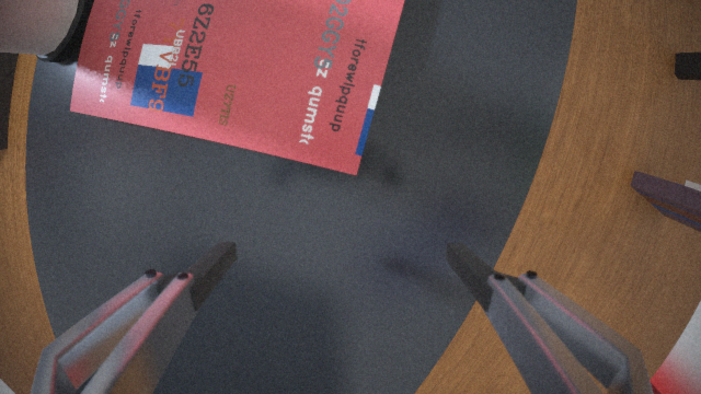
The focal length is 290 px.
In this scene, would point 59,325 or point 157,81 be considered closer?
point 157,81

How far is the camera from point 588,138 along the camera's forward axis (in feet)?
2.82

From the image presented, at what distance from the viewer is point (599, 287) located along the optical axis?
42.02 inches

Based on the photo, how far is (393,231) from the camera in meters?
0.22

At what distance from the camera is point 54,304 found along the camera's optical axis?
225 mm

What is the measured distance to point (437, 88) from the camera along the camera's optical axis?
0.623ft

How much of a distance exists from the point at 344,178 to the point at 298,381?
0.704ft

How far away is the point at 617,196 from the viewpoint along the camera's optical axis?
0.94 m

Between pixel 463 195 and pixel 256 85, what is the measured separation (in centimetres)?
16.5

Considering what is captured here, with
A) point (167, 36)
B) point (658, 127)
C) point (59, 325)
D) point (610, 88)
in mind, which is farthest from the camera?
point (658, 127)

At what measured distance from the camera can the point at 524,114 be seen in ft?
0.65

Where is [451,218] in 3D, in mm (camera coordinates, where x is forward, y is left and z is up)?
(216, -78, -16)

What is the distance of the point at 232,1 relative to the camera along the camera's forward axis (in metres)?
0.15

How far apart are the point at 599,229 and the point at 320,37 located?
1416 millimetres

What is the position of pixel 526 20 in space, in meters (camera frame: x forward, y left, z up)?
(0.176, -0.142, 0.143)

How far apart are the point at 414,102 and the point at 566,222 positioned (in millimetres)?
1128

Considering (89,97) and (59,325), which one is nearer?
(89,97)
